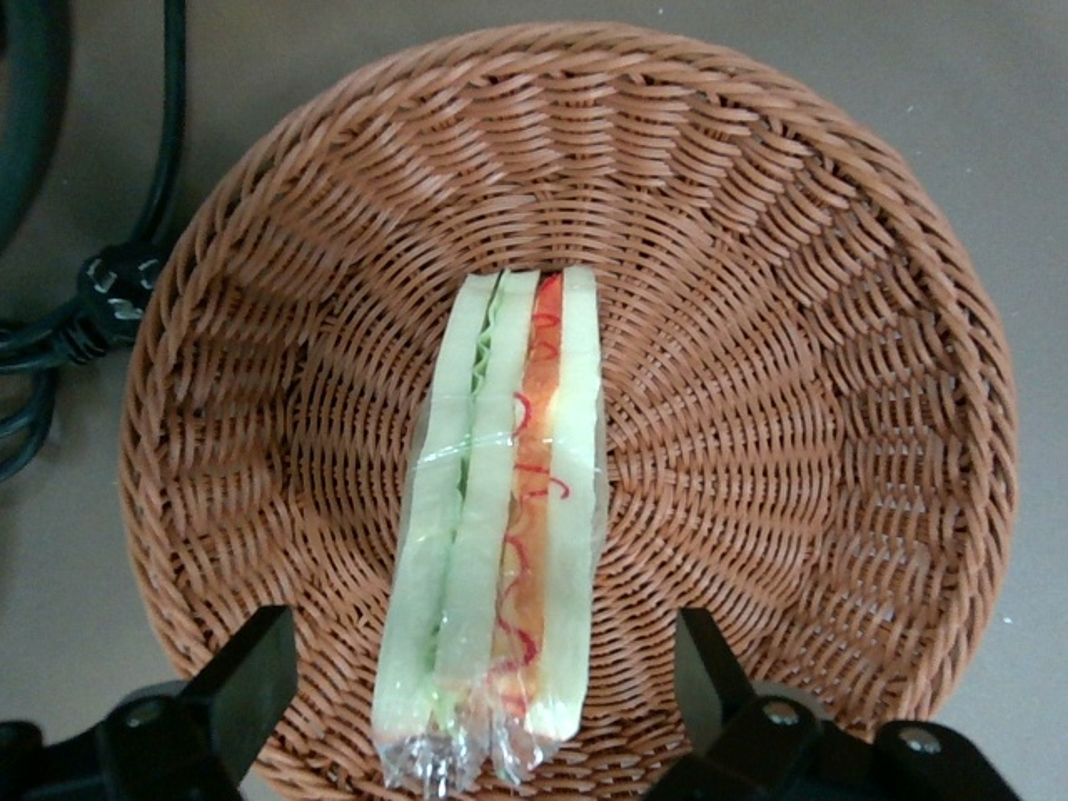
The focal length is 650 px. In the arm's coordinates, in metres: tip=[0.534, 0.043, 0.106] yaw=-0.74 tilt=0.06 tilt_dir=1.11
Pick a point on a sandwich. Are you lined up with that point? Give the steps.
Sandwich: pixel (501, 518)
Where the gripper would land: (490, 616)
Error right in the image ≈ 0.003 m
Error up in the image ≈ 0.024 m
Image right, in the arm's axes = (cos(yaw), sin(yaw)) = (cos(-0.74), sin(-0.74)) = (0.738, -0.674)
Image up, in the arm's axes = (-sin(yaw), cos(yaw)) = (0.674, 0.738)
Move = error right * image right + error up * image up = 0.003 * (0.738, -0.674) + 0.024 * (0.674, 0.738) = (0.018, 0.016) m
Goal = tip + move = (0.534, 0.043) + (0.018, 0.016) = (0.552, 0.059) m
Distance to move = sqrt(0.018^2 + 0.016^2) = 0.024 m
Lined up (within 0.02 m)? 0.024 >= 0.02, so no
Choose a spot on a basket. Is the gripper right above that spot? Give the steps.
Basket: pixel (801, 334)
Where the gripper would land: (490, 616)
Error right in the image ≈ 0.112 m
Error up in the image ≈ 0.070 m
Image right, in the arm's axes = (cos(yaw), sin(yaw)) = (cos(-0.74), sin(-0.74)) = (0.738, -0.674)
Image up, in the arm's axes = (-sin(yaw), cos(yaw)) = (0.674, 0.738)
Move = error right * image right + error up * image up = 0.112 * (0.738, -0.674) + 0.070 * (0.674, 0.738) = (0.130, -0.024) m
Goal = tip + move = (0.534, 0.043) + (0.130, -0.024) = (0.664, 0.019) m
Distance to move = sqrt(0.130^2 + (-0.024)^2) = 0.132 m
Lined up (within 0.02 m)? 0.132 >= 0.02, so no
